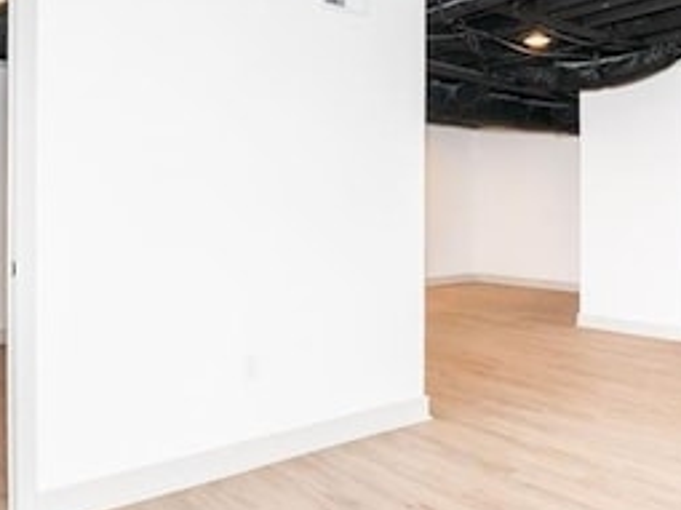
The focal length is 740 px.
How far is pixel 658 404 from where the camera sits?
4.12 metres

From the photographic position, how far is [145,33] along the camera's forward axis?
9.84ft

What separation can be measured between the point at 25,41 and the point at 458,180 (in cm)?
811

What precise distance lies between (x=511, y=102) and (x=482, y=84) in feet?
1.71

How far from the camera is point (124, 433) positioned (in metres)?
3.01

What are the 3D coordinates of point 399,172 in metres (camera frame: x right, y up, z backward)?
(0.33, 0.44, -3.86)

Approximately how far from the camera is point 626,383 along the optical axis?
15.2ft

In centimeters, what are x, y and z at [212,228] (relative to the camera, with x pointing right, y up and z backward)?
(-52, 12, -321)

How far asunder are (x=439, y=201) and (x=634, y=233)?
410 centimetres

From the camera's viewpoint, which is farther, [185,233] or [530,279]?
[530,279]

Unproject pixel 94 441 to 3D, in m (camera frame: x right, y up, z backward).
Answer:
(-0.91, -0.71, -2.94)

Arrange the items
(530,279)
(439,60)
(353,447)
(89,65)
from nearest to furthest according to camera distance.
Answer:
1. (89,65)
2. (353,447)
3. (439,60)
4. (530,279)

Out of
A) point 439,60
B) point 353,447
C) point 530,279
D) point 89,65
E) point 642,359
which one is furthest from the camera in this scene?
point 530,279

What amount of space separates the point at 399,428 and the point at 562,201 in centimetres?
658

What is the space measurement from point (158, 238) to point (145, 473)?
936 millimetres

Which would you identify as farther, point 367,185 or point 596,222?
point 596,222

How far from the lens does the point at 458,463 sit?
3320mm

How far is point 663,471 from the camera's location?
3.11 meters

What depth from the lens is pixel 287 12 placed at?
3.40 metres

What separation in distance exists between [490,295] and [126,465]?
6775mm

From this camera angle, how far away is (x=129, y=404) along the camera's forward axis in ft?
9.92

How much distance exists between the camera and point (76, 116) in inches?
113

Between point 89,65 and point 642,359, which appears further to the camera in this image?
point 642,359
